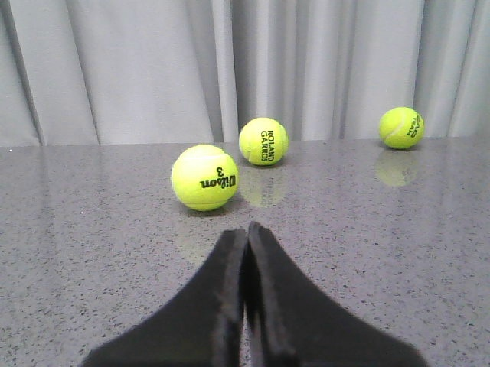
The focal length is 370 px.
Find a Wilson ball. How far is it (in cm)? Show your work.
Position in the image: (204, 172)
Endpoints: (181, 201), (227, 154)
Size in pixels = sqrt((227 - 181)^2 + (201 - 154)^2) = 66 px
Physical size: about 6.6 cm
Depth = focal length * physical size / size in pixels = 370 * 6.6 / 66 = 37.0 cm
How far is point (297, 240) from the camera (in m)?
0.335
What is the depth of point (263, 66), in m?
0.634
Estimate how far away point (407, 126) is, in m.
0.575
